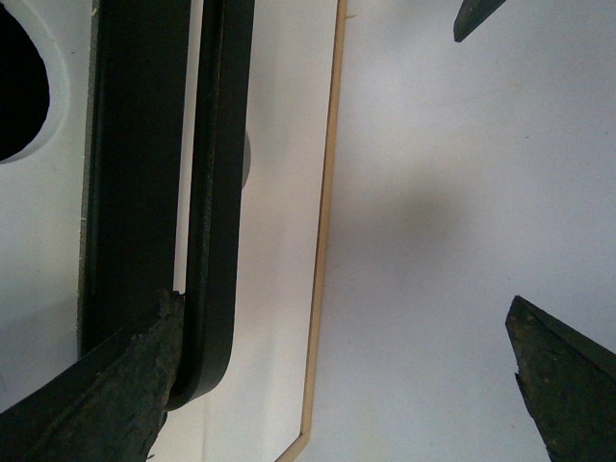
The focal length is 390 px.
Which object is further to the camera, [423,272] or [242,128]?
[423,272]

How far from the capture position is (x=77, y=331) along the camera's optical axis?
0.314 ft

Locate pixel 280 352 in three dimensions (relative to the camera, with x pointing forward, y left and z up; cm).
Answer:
(20.5, 1.4, -6.2)

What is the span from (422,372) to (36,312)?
0.20 meters

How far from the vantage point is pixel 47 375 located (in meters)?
0.09

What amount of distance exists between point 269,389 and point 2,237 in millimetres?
147

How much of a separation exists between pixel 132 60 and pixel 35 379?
0.08 metres

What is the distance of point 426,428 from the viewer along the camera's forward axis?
221mm

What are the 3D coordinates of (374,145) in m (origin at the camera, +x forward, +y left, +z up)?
(0.236, -0.041, 0.056)

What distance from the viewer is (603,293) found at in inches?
7.31

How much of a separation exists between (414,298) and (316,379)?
0.09 meters

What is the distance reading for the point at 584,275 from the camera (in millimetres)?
189

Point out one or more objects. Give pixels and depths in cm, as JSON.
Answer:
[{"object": "drawer", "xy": [49, 250], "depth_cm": 8.8}, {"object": "handle", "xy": [220, 192], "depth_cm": 9.1}]

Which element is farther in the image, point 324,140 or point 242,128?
point 324,140

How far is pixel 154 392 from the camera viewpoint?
0.272ft

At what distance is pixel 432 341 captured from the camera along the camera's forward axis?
8.69 inches

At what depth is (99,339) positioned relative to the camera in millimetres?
96
